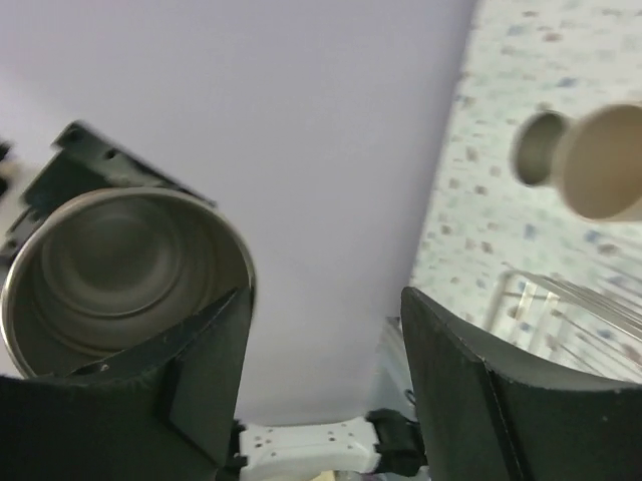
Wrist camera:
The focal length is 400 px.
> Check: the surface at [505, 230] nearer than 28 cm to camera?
No
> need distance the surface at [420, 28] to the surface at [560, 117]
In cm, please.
37.9 cm
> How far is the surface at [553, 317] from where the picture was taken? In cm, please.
46.8 cm
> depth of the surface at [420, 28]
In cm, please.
66.2 cm
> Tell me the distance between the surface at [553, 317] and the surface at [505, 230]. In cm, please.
13.9 cm
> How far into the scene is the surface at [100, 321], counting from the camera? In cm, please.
17.0 cm
